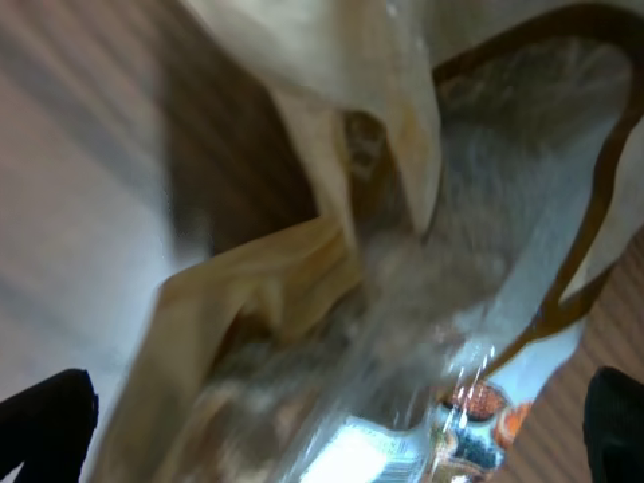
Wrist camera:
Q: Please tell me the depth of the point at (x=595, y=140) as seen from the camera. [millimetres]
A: From where the picture was taken, the point at (x=595, y=140) is about 97 mm away.
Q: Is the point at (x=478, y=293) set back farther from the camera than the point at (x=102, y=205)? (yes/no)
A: no
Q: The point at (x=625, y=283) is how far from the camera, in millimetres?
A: Looking through the camera, the point at (x=625, y=283) is about 132 mm away.
